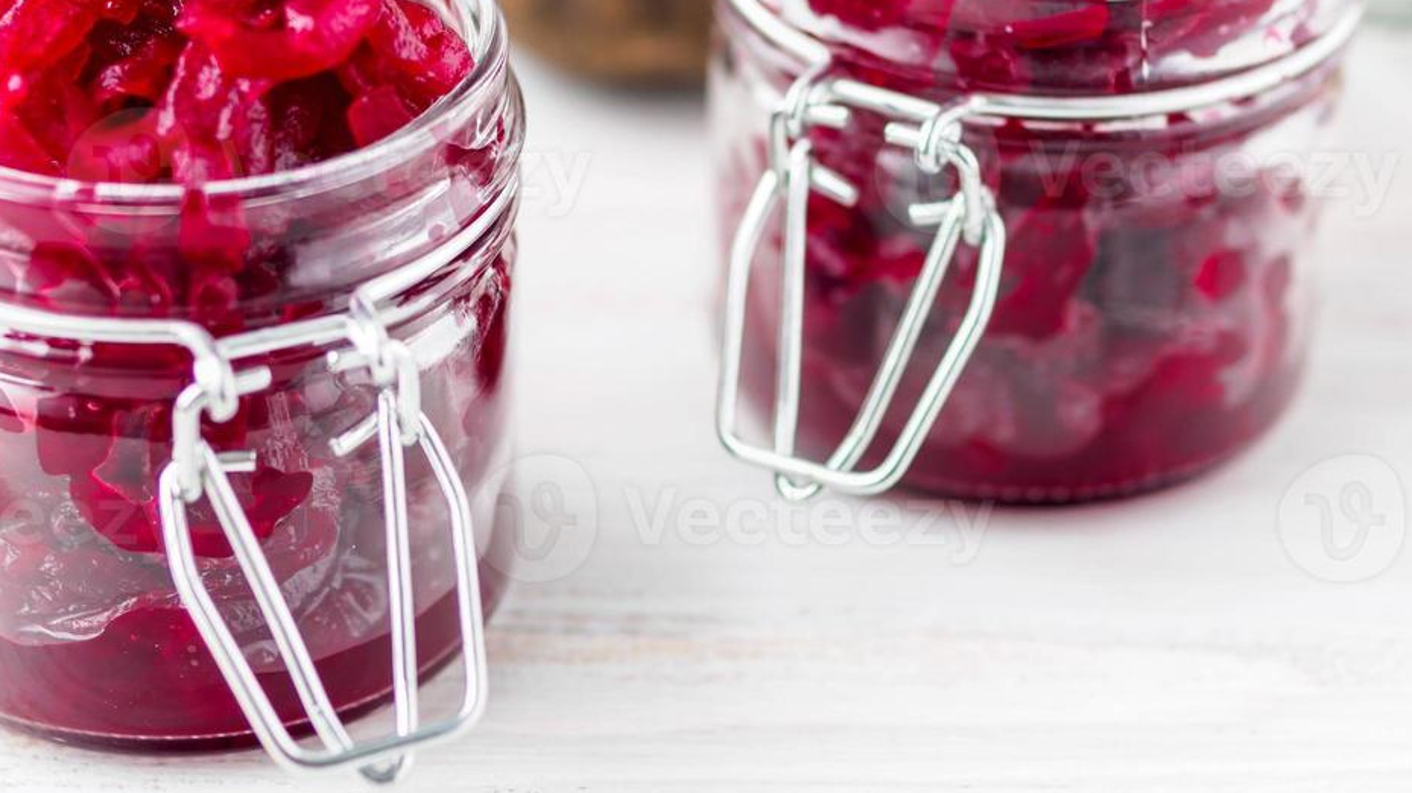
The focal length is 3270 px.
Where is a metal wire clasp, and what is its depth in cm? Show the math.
Location: (257, 570)
Opposite edges: (277, 328), (376, 781)
Span in pixels = √((376 - 277)² + (781 - 328)²) = 464 px
True span ≈ 5.5 cm
Distance from the camera = focal length · true span / span in pixels = 3270 · 5.5 / 464 = 38.8 cm
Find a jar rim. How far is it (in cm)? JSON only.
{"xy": [291, 181], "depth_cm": 38.4}
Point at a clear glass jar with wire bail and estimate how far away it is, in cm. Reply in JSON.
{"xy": [181, 407], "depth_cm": 38.0}
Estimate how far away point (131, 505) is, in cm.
39.5
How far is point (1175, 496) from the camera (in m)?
0.47
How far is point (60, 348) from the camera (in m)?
0.39
